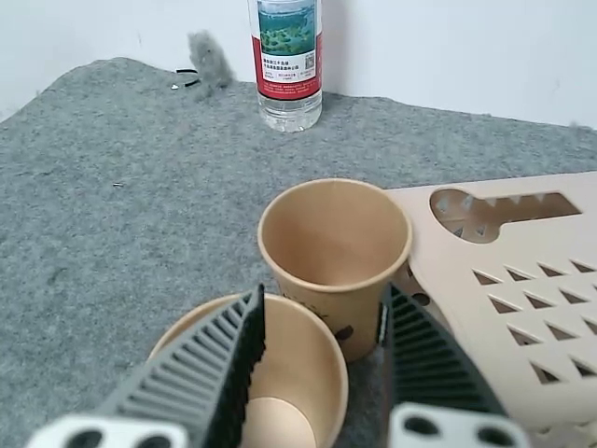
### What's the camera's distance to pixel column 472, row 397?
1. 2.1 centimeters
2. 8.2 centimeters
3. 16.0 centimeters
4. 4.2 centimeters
2

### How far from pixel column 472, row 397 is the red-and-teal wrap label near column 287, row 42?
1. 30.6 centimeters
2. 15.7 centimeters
1

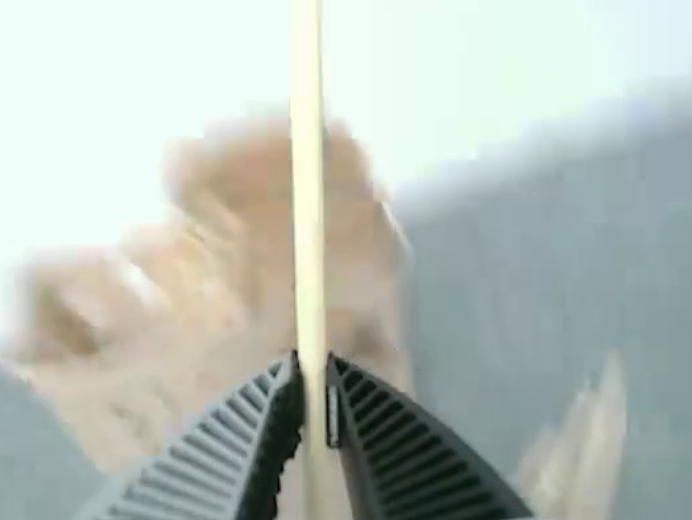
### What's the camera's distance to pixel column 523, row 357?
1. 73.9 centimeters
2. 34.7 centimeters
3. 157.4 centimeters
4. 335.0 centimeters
2

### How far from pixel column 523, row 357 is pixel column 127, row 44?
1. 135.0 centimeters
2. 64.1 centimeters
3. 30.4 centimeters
3

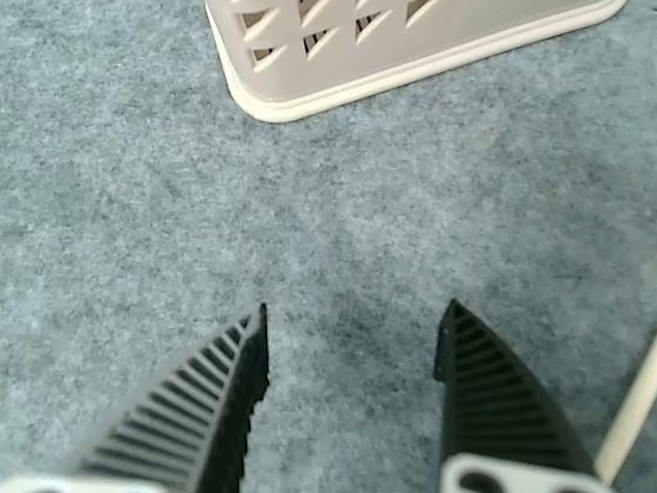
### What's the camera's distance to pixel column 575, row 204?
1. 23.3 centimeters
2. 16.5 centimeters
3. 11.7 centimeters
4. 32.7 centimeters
2

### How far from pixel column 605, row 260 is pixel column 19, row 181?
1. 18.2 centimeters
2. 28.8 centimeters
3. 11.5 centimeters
1

